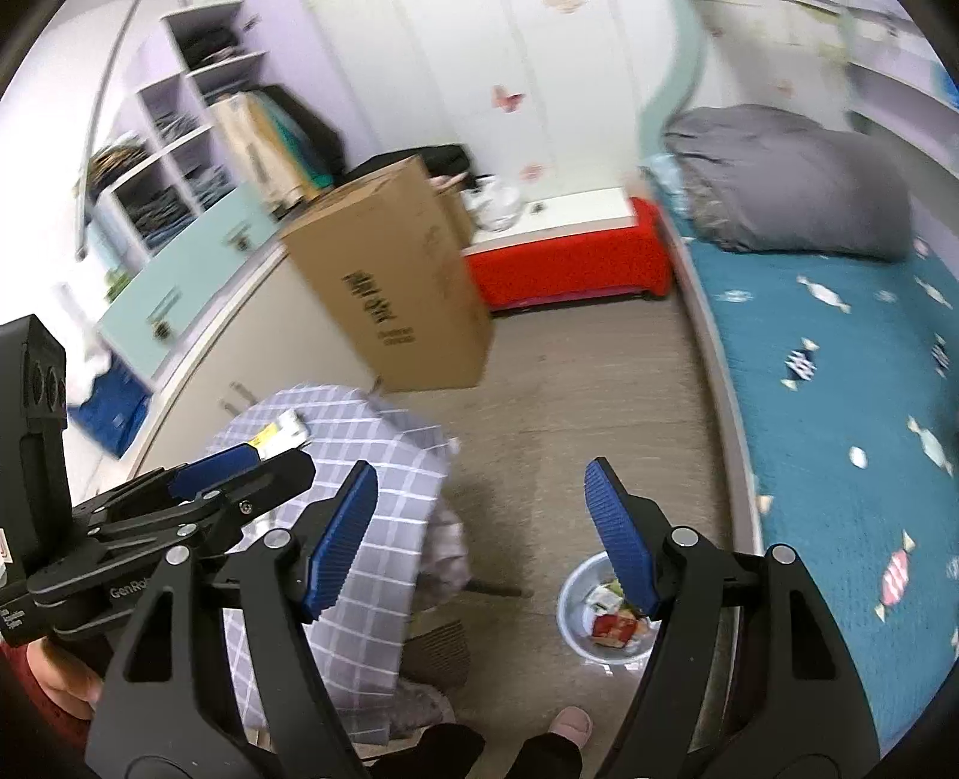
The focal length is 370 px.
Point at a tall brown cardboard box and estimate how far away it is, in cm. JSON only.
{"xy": [377, 250], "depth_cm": 104.0}
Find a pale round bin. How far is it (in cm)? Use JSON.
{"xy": [581, 577], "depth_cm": 65.2}
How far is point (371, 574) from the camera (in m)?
0.328
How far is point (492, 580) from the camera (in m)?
0.920
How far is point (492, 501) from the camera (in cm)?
109.8
